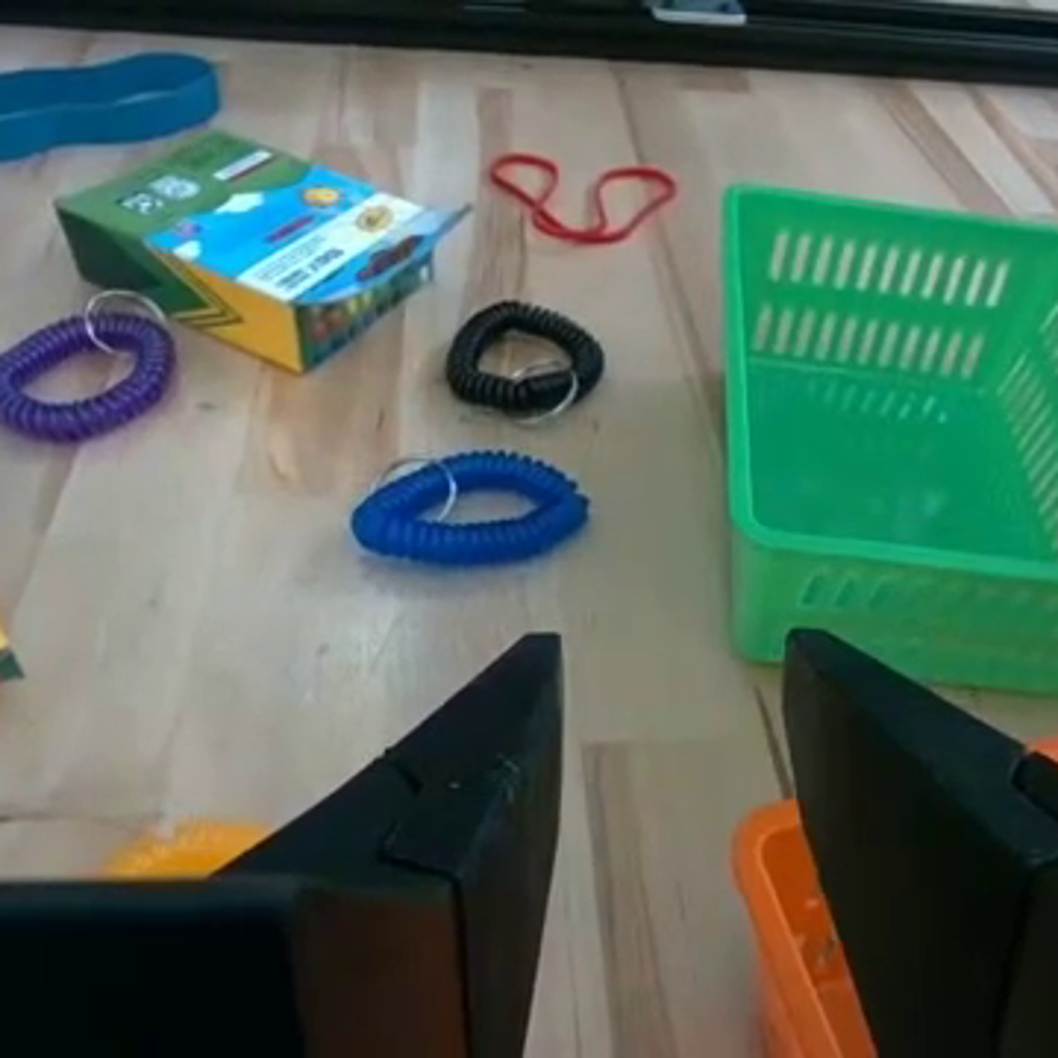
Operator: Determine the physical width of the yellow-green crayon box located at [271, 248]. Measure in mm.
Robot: 109 mm wide.
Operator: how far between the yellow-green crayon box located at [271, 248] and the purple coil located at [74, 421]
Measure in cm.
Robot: About 7.9 cm apart.
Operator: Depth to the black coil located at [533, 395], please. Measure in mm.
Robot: Maybe 289 mm.
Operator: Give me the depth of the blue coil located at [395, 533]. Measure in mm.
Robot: The depth is 242 mm.
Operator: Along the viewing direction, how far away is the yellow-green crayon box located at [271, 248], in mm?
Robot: Somewhere near 297 mm.
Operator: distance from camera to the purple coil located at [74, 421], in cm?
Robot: That's 26.4 cm.
